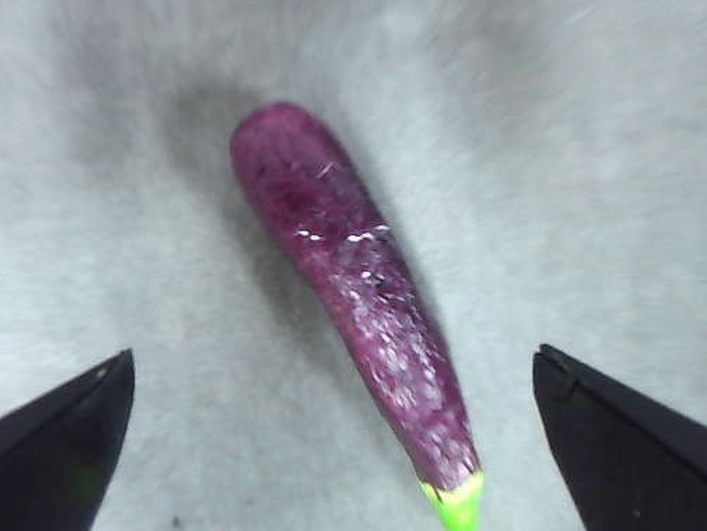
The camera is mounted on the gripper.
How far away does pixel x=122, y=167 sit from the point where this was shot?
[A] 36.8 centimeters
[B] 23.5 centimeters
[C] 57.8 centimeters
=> B
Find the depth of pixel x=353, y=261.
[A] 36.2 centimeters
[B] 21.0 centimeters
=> B
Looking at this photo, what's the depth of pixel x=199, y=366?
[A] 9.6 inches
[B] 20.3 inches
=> A
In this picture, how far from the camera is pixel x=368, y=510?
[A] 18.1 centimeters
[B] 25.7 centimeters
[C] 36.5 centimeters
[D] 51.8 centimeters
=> B
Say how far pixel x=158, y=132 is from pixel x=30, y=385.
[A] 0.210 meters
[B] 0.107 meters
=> B
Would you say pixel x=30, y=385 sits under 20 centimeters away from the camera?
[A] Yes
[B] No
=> B
